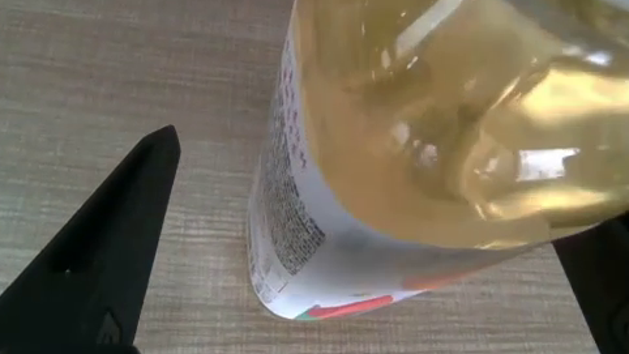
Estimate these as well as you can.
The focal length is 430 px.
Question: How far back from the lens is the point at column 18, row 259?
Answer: 156 millimetres

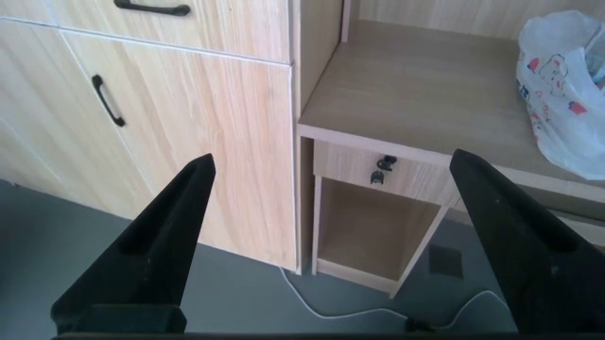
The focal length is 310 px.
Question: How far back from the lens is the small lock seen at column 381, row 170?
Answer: 568 millimetres

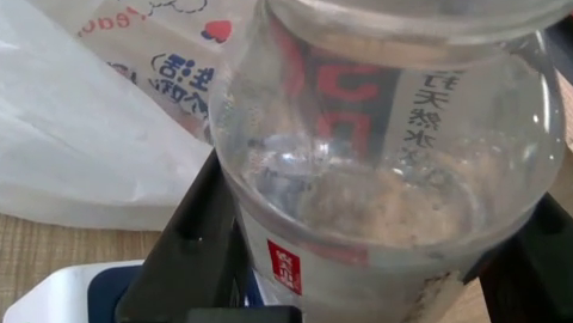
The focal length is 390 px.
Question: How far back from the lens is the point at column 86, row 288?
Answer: 177 millimetres

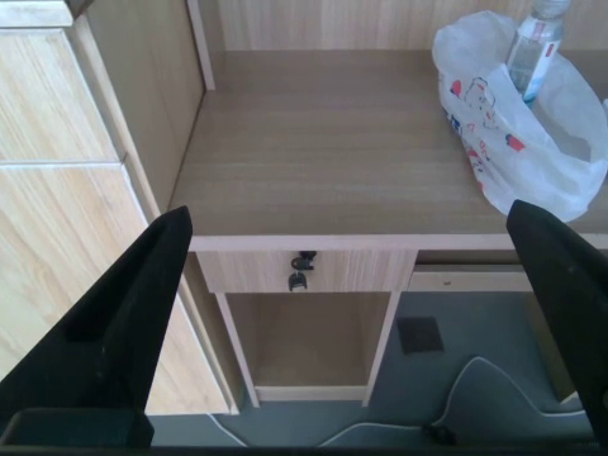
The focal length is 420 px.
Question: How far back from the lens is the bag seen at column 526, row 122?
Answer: 452 millimetres

